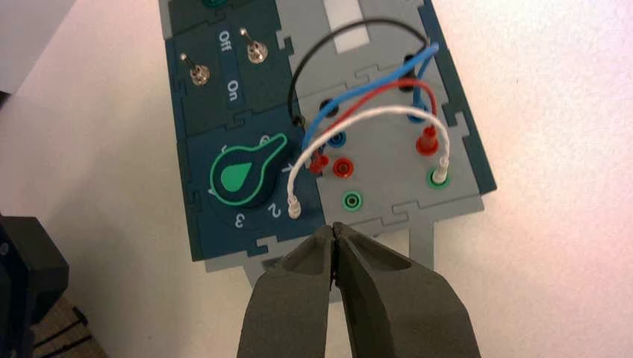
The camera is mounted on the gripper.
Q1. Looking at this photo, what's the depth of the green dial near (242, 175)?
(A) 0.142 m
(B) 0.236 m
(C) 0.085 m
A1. (B) 0.236 m

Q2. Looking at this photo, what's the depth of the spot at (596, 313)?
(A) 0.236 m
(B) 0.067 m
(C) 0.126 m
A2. (A) 0.236 m

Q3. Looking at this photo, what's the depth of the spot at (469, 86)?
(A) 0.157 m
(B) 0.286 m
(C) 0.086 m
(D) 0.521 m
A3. (B) 0.286 m

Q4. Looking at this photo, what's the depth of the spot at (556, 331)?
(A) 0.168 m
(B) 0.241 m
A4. (B) 0.241 m

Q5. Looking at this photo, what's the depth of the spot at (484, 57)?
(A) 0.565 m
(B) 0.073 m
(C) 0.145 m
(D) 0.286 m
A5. (D) 0.286 m

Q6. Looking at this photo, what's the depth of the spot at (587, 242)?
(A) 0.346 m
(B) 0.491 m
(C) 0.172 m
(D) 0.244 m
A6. (D) 0.244 m

